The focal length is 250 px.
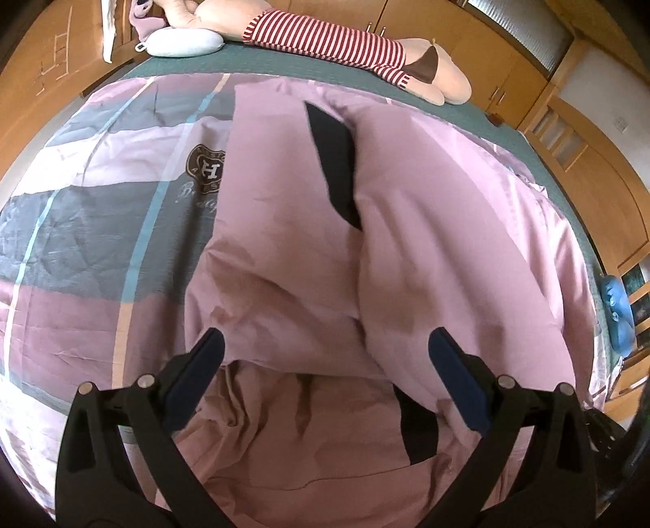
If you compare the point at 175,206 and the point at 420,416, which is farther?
the point at 175,206

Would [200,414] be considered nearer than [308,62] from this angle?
Yes

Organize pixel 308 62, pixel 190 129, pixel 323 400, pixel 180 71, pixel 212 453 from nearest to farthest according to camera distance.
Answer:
pixel 212 453 < pixel 323 400 < pixel 190 129 < pixel 180 71 < pixel 308 62

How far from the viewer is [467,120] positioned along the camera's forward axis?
2.393 feet

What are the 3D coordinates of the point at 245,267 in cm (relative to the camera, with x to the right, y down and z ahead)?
(-4.7, 0.5, 14.3)

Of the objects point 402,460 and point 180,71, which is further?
point 180,71

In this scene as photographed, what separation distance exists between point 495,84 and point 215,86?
4.501 feet

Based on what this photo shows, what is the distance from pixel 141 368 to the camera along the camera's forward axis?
148 mm

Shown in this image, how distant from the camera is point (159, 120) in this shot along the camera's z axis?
30.5 cm

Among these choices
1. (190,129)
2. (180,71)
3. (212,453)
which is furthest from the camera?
(180,71)

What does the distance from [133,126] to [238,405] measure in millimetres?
446

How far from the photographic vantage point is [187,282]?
0.199 m

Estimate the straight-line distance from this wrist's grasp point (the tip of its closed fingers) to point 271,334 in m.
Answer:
0.032

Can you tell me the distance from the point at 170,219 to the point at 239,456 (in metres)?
0.224

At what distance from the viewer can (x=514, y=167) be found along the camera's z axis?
60.6 centimetres

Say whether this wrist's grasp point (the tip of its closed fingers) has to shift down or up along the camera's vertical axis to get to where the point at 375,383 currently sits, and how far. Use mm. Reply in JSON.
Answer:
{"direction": "down", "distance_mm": 58}

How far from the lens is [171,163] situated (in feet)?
0.866

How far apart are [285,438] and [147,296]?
0.163m

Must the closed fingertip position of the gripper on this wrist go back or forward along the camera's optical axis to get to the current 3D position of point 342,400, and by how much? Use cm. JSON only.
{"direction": "forward", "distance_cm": 2.2}

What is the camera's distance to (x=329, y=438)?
0.131m

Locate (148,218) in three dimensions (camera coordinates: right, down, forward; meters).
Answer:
(-0.191, -0.044, 0.220)

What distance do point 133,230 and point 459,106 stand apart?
1.188 meters

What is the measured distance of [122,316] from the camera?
16.5 centimetres

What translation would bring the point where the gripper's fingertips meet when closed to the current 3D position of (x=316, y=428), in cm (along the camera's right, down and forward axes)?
(-0.5, 7.3, 0.3)

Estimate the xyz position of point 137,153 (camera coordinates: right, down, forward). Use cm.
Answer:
(-26.6, -15.0, 25.8)

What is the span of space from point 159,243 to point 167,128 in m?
0.225

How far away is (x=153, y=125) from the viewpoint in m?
0.295
